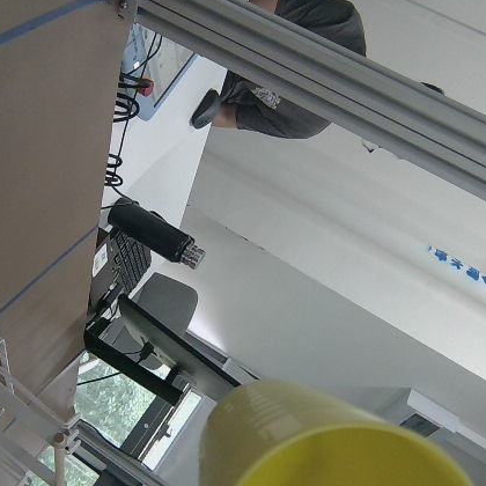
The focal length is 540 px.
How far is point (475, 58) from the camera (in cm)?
217.0
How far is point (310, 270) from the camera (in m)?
2.46
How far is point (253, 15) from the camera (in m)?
0.52
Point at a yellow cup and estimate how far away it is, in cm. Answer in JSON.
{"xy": [381, 479], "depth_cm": 22.8}
